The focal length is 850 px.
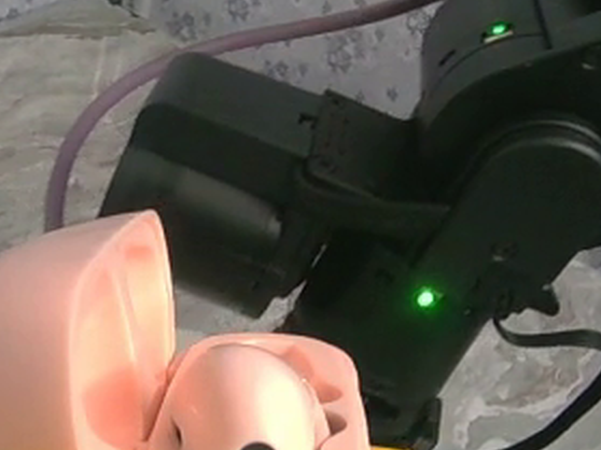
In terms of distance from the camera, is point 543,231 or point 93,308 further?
point 543,231

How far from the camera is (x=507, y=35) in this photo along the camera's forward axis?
0.187 metres

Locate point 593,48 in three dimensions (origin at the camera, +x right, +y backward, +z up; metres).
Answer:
(0.059, -0.176, 0.036)

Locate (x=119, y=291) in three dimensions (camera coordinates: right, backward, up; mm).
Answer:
(-14, -66, -5)

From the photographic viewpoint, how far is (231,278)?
22.2 cm

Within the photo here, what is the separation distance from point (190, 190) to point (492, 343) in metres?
0.383

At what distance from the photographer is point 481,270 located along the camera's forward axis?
201 millimetres

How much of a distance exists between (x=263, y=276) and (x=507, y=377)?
1.160 ft

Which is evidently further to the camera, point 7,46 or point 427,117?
point 7,46

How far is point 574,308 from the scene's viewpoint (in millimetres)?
613

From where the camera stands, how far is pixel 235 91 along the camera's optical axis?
0.219m

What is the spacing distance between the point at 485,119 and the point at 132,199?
0.298 feet

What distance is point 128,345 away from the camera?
0.067m

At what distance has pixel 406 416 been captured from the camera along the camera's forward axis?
239 mm

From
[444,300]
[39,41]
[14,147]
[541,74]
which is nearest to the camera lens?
[541,74]

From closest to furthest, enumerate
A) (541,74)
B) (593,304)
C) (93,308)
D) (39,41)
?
(93,308), (541,74), (593,304), (39,41)

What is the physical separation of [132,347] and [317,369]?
0.61 inches

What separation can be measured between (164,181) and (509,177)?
85mm

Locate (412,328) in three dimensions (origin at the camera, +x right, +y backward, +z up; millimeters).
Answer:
(27, -214, -25)

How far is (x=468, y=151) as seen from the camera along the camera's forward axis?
192 mm

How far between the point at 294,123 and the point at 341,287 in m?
0.043

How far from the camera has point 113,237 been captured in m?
0.067

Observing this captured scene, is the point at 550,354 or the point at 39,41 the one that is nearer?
the point at 550,354
